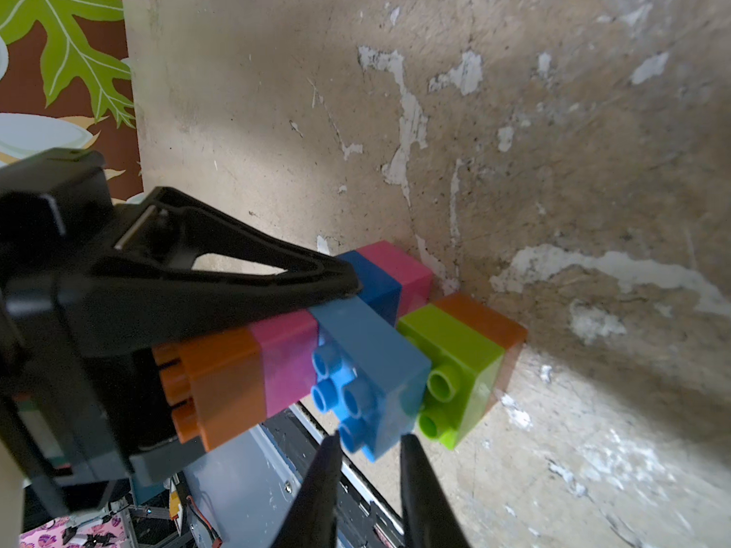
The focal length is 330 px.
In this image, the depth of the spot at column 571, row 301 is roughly eleven centimetres.
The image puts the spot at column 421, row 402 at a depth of eleven centimetres.
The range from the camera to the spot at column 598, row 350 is eleven centimetres.
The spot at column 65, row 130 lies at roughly forty-six centimetres from the camera.
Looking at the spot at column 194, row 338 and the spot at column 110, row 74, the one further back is the spot at column 110, row 74.
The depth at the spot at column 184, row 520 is sixty-five centimetres.
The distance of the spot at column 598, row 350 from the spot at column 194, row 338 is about thirteen centimetres.
